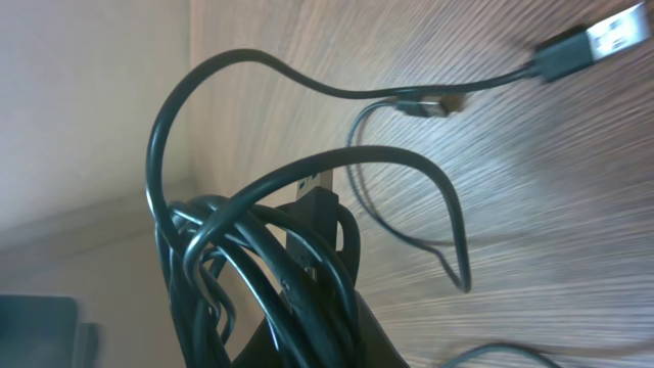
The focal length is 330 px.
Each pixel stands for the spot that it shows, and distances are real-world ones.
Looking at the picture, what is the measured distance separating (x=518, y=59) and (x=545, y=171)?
4.9cm

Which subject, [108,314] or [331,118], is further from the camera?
[108,314]

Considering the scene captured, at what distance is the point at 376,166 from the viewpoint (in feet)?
0.777

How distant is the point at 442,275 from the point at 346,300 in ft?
0.529

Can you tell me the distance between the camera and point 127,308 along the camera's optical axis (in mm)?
794

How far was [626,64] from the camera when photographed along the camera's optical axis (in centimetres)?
11.1

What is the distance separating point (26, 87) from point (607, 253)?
670 millimetres

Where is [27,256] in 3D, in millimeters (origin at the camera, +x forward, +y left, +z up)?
(780, 705, -173)

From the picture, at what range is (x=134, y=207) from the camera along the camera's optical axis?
880 mm

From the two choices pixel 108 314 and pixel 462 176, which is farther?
pixel 108 314

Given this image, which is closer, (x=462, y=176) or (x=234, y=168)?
(x=462, y=176)

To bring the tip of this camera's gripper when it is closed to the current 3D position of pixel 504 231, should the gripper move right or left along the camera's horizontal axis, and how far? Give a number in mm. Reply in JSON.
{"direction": "right", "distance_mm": 92}

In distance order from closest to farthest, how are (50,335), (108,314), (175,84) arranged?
(50,335)
(175,84)
(108,314)

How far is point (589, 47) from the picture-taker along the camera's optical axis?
11.4 cm

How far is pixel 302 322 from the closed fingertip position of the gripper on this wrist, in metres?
0.025

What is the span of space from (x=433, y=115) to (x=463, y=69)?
3.0 cm

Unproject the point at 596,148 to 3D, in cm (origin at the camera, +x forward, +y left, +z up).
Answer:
(12.5, -10.3, 1.3)

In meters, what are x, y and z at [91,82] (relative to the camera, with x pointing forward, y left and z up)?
(0.524, 0.371, 0.161)

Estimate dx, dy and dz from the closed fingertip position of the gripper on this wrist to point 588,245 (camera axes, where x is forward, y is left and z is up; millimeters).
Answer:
(43, -111, 9)

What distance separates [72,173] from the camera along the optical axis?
27.36 inches

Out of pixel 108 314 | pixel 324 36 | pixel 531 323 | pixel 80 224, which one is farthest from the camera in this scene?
pixel 80 224

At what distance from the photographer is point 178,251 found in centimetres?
8.7

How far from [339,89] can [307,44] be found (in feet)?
0.168

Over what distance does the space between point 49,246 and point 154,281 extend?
10.25 inches

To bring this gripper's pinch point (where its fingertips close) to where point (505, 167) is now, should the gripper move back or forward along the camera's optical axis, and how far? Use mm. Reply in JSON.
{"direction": "forward", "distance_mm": 63}

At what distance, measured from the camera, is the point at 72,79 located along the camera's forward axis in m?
0.502

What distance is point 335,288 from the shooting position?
78 millimetres
